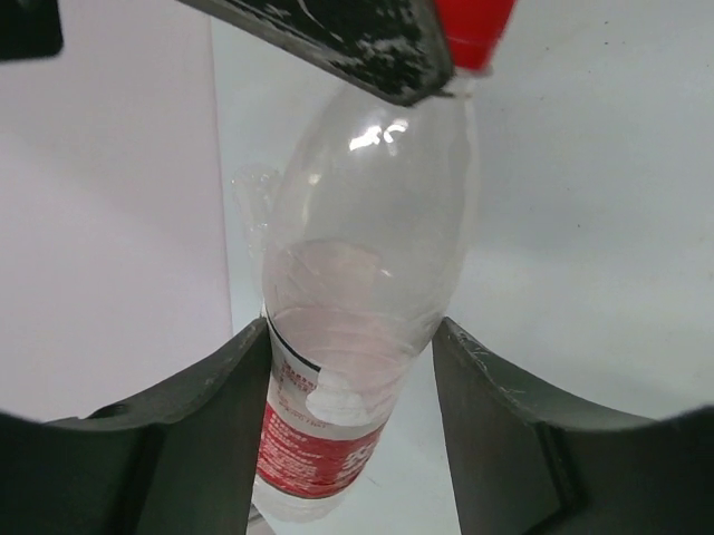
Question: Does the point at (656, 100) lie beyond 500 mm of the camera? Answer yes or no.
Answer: No.

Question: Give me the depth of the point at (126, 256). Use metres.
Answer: About 0.654 m.

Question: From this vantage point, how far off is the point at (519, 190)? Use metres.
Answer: About 0.283 m.

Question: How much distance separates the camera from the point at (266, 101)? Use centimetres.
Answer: About 55.4 cm.

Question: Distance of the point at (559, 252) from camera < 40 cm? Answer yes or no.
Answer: Yes.

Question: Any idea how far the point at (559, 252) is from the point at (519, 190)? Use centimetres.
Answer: About 4.8 cm.

